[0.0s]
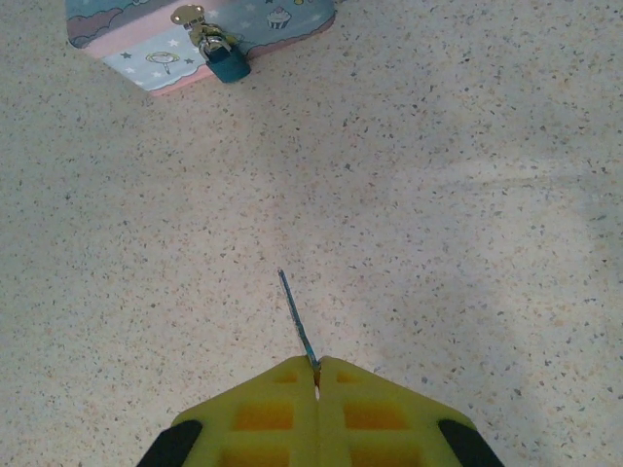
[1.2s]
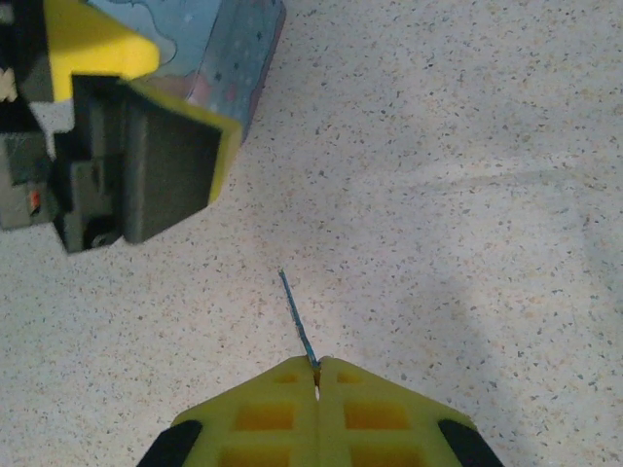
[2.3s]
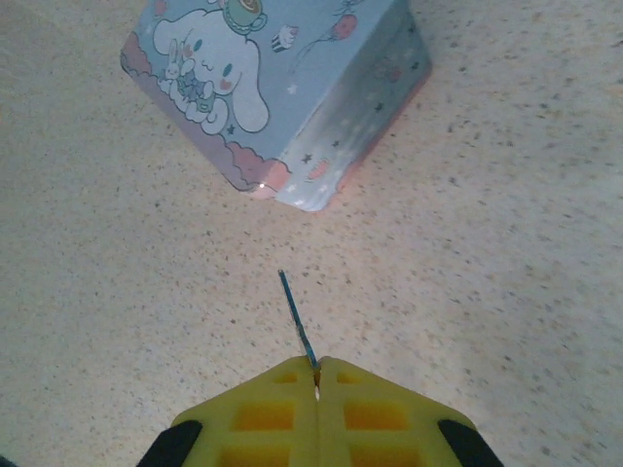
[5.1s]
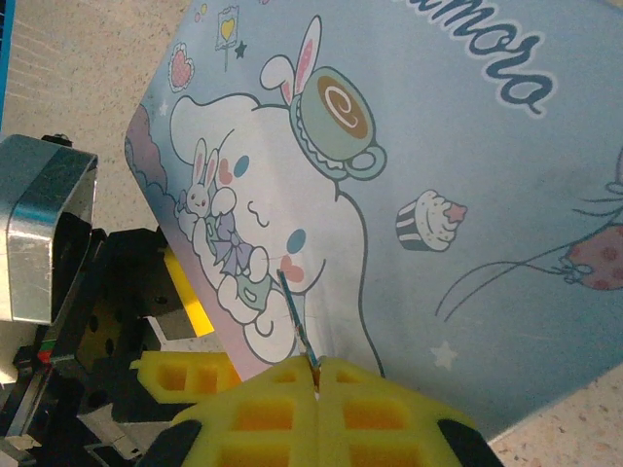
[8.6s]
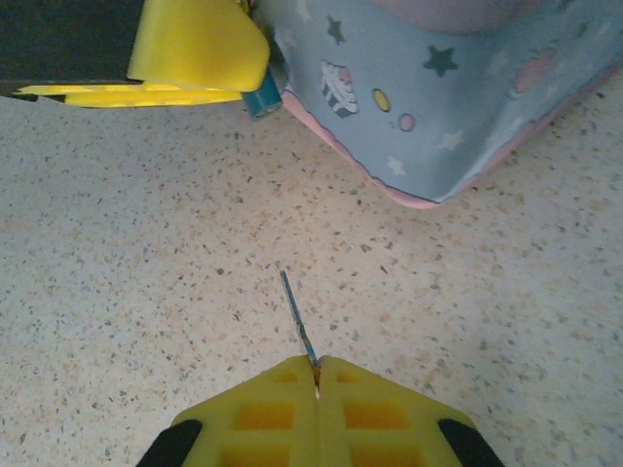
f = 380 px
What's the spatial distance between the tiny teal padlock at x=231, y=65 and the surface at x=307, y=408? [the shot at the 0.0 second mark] Around 0.270 meters, point to point.
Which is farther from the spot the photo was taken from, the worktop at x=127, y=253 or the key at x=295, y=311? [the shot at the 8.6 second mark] The more distant is the worktop.
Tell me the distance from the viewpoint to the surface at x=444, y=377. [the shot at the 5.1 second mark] Depth: 0.084 meters.
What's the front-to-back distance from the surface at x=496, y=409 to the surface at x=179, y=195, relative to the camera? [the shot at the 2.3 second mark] I'd say 0.137 meters.
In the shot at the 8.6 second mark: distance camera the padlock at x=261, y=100 I'd say 0.119 meters.
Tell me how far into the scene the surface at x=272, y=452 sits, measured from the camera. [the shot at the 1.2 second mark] It's about 0.060 meters away.
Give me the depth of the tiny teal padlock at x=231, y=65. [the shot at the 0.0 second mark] Roughly 0.280 meters.
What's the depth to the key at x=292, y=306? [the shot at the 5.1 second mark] 0.110 meters.
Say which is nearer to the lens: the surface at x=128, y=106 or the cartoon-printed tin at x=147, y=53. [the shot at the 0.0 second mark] The cartoon-printed tin at x=147, y=53, it seems.
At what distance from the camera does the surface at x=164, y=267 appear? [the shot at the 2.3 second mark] Approximately 0.330 meters.
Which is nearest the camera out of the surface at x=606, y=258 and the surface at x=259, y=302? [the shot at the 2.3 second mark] Closer: the surface at x=606, y=258
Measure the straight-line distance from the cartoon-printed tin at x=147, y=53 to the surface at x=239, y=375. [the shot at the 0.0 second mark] Roughly 0.235 meters in a straight line.
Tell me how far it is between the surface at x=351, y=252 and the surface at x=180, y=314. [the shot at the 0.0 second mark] Best guess: 0.138 meters.
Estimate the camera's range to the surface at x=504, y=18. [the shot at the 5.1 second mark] Estimated at 0.081 meters.
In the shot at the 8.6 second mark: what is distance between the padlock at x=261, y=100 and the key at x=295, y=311 That's roughly 0.087 meters.
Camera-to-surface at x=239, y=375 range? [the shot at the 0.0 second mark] Around 0.264 meters.
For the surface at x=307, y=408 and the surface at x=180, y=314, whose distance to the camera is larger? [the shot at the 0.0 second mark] The surface at x=180, y=314 is further.
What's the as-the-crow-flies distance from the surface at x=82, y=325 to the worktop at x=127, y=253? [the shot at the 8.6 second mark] Close to 0.045 meters.
